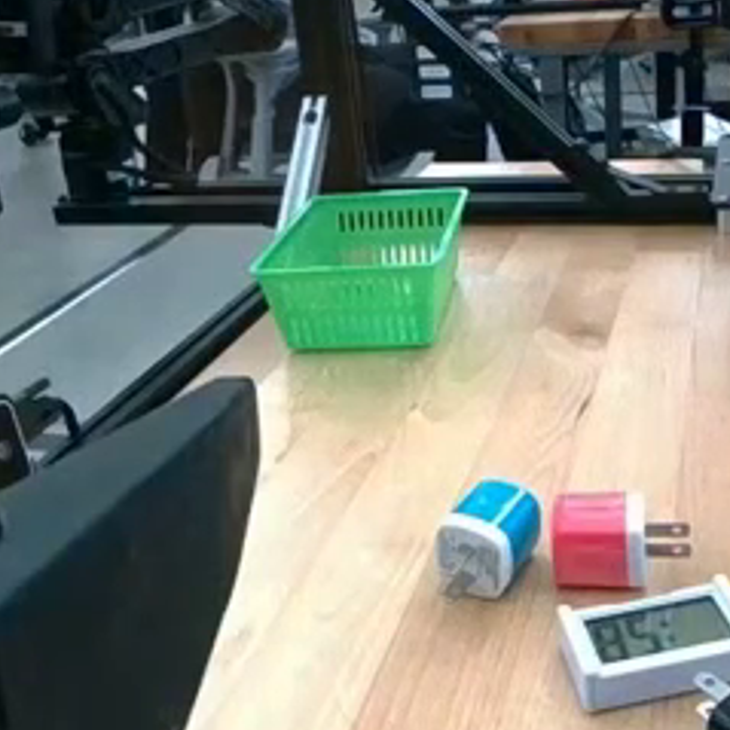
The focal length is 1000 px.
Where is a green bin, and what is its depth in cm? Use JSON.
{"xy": [355, 270], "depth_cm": 56.6}
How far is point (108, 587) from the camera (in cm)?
7.3
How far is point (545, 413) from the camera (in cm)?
49.9
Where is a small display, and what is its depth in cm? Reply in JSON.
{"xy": [682, 624], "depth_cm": 33.3}
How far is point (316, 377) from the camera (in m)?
0.563
